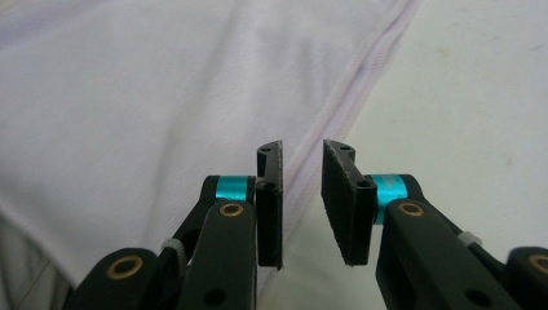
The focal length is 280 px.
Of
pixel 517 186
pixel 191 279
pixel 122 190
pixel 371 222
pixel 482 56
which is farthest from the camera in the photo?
pixel 482 56

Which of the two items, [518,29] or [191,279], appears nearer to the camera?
[191,279]

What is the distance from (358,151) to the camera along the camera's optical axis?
14.8cm

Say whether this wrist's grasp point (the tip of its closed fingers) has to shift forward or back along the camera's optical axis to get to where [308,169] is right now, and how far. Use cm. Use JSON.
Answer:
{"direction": "forward", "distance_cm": 3.4}

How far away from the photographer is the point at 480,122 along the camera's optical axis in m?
0.150

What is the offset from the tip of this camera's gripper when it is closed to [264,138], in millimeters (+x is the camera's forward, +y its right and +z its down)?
(48, -14, -16)

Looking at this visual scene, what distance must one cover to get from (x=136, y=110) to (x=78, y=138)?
4.0cm

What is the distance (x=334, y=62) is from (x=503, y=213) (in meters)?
0.126

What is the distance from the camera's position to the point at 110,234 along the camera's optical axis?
0.459ft

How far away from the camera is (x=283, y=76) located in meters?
0.187

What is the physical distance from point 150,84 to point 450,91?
19.5 cm

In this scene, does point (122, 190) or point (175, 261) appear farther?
point (122, 190)

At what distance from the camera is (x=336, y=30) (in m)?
0.208

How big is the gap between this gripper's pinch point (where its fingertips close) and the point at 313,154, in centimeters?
4.1

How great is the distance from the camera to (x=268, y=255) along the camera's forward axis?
0.260ft

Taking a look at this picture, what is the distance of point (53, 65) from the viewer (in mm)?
229

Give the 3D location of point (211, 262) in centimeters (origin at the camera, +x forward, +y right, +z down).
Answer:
(5.1, -1.1, 2.0)

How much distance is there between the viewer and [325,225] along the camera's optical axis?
0.129 meters

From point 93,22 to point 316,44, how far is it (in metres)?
0.212

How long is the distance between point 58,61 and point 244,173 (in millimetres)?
202

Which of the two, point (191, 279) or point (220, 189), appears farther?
point (220, 189)

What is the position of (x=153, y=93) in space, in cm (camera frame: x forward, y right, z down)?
(19.4, -8.3, -4.2)

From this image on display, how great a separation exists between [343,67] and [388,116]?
0.049 meters

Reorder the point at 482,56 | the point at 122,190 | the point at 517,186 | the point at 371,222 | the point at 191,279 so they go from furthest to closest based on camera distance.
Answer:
the point at 482,56, the point at 122,190, the point at 517,186, the point at 371,222, the point at 191,279

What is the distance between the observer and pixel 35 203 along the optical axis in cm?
15.5

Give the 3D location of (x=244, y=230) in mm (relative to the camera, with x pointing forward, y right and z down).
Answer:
(60, -6, 16)

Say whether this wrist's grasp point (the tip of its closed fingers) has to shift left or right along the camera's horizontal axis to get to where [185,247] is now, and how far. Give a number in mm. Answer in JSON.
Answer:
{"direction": "left", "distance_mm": 30}
